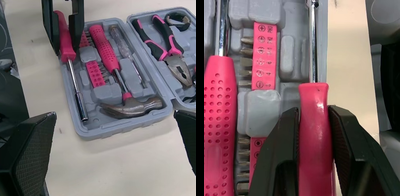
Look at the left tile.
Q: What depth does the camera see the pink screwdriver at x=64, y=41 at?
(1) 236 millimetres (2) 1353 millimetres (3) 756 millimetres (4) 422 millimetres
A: (1)
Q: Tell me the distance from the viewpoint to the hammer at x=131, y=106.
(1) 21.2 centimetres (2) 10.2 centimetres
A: (1)
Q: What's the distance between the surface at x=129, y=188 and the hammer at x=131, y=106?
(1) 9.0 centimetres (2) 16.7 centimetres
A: (1)
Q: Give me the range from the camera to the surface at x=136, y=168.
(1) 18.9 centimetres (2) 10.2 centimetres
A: (1)
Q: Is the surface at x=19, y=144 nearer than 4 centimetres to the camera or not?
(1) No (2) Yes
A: (1)
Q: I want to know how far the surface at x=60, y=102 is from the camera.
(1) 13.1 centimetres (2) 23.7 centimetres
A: (2)
